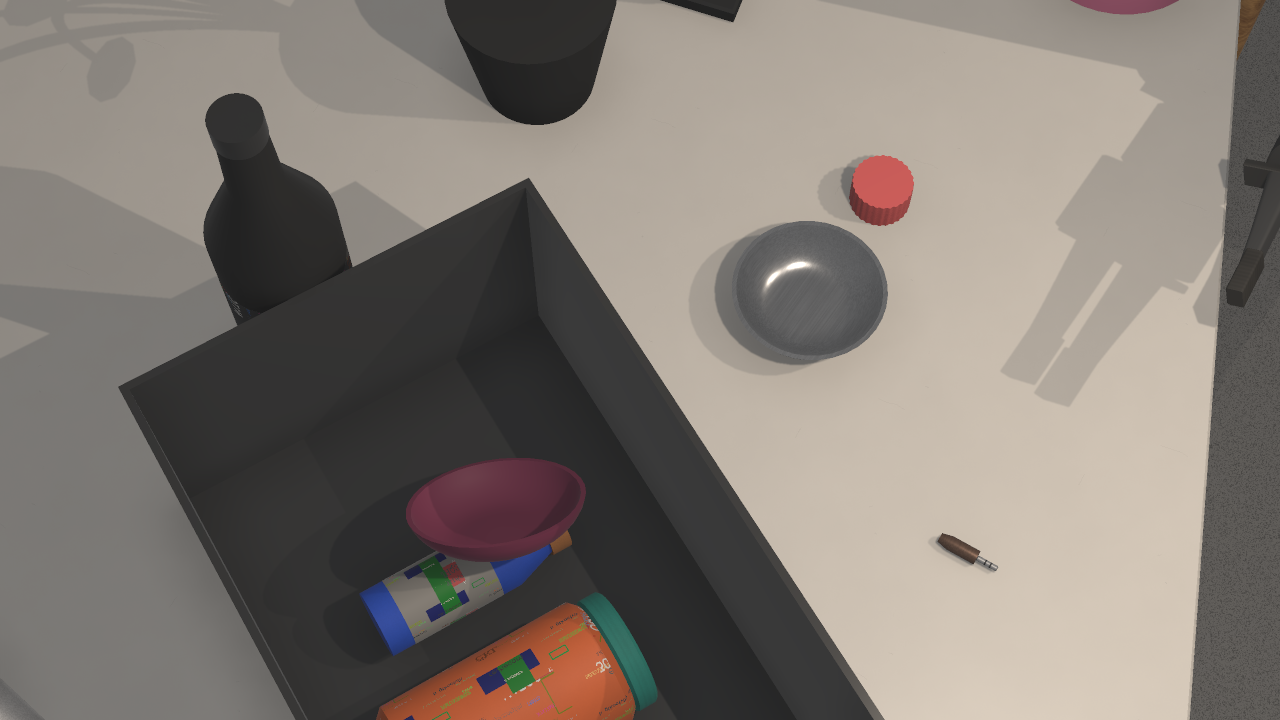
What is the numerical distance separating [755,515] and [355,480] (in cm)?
25.1

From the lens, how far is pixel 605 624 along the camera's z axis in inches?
46.28

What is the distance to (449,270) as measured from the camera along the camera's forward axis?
1.224 m

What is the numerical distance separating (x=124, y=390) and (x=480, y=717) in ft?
0.877

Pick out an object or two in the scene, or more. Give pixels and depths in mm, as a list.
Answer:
- bowl (809,290): 1348 mm
- cap (881,190): 1357 mm

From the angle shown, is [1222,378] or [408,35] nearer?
[408,35]

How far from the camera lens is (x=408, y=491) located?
1.290m

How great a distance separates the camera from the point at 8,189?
138.5 centimetres

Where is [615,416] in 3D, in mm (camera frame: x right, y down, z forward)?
(-15, 35, 1277)

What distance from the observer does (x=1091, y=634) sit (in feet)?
4.114

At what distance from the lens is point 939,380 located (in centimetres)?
132.5

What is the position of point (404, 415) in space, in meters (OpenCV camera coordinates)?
(-0.150, 0.035, 1.312)

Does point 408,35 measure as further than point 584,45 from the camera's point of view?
Yes

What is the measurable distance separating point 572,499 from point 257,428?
20.0 centimetres

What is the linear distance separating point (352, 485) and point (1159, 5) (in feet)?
2.127

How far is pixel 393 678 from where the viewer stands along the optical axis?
123.9cm

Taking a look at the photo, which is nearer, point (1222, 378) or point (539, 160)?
point (539, 160)

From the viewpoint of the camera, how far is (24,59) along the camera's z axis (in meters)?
1.429
